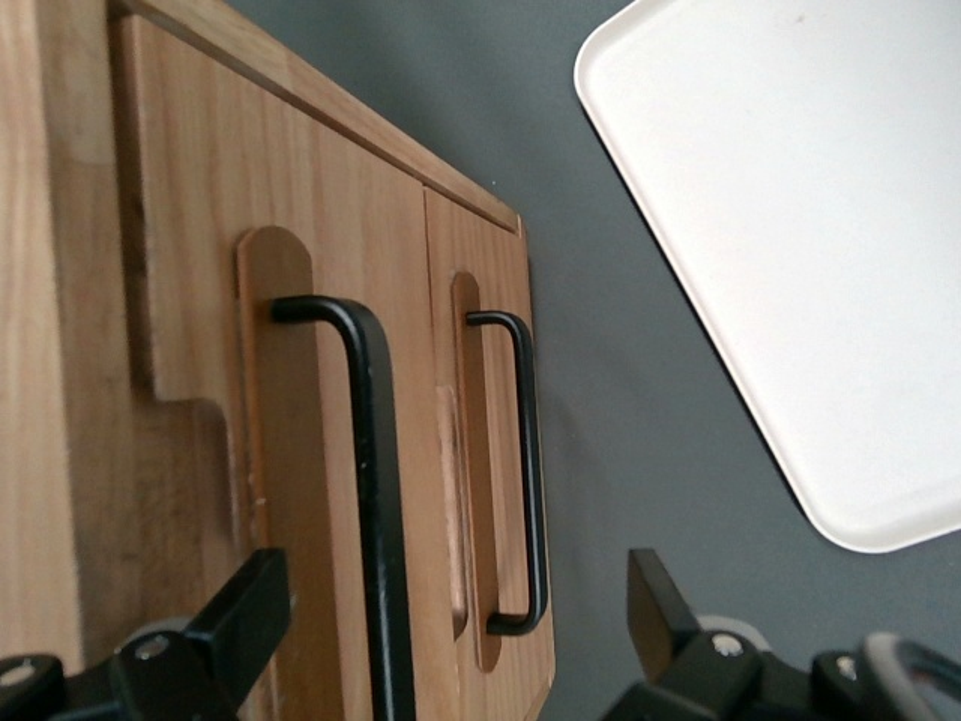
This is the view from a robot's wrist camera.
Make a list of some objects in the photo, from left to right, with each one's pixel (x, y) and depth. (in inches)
- wooden cabinet: [141, 143], 5.3 in
- white tray: [796, 164], 14.1 in

